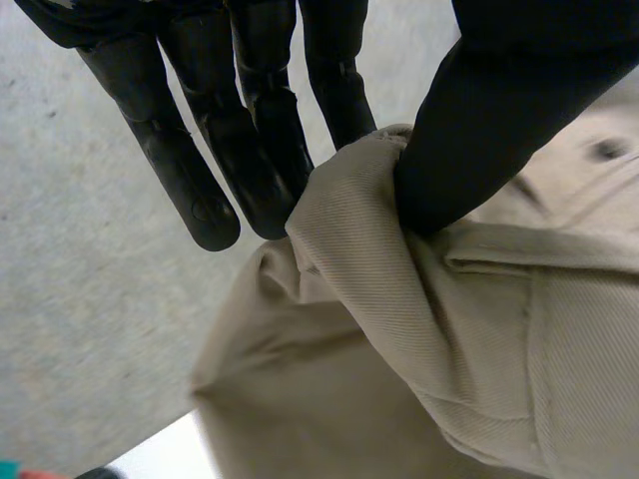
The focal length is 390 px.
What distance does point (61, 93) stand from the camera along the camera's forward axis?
564 millimetres

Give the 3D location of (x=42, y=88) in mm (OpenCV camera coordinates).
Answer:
(-396, -221, 553)

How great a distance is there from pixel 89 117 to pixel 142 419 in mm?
460

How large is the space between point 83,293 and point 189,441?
258 mm

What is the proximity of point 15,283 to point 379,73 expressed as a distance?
2.402ft

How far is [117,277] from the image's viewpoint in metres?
0.583

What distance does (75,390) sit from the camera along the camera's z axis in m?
0.552

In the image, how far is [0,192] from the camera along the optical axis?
1.729 feet

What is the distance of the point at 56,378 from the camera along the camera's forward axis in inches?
21.38

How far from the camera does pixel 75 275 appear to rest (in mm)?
559

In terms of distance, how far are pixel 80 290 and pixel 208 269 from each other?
18.3 cm

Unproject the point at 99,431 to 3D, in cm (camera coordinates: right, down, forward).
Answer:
(-32.0, 27.4, 56.2)

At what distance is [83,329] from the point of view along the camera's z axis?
0.560 m

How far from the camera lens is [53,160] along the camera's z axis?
1.821 ft
